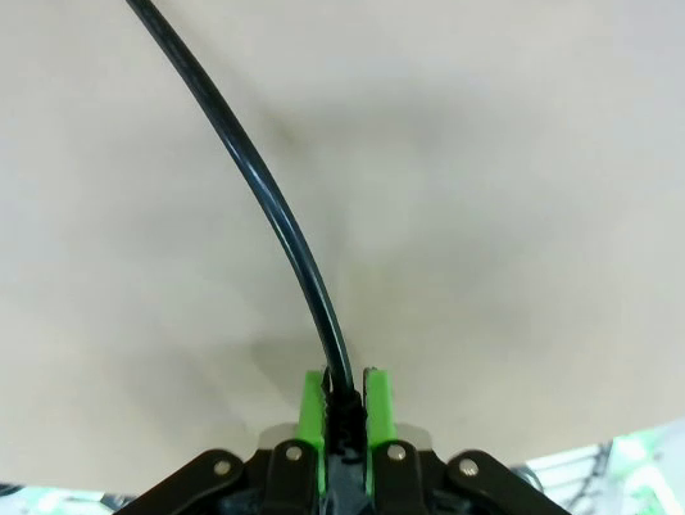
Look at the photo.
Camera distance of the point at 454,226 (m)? 0.176 metres
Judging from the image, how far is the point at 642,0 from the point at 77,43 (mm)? 236 millimetres
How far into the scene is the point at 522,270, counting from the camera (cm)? 18.1 centimetres
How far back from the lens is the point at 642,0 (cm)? 14.7 centimetres
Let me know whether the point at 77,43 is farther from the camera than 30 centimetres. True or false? false
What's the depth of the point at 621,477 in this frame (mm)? 385 millimetres
